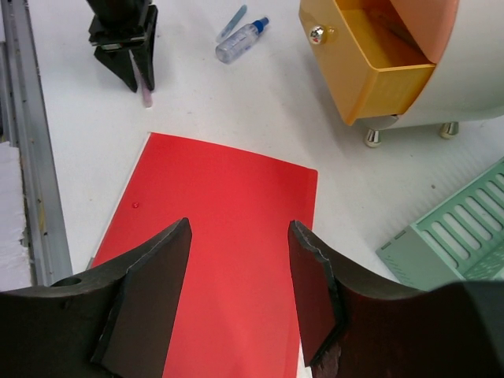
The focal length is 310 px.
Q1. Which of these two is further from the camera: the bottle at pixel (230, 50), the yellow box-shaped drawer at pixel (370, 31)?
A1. The bottle.

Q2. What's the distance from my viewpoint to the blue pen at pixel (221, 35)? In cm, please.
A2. 57.0 cm.

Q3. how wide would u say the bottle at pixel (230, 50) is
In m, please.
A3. 0.034 m.

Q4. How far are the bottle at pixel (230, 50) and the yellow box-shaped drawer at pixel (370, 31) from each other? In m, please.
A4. 0.225 m.

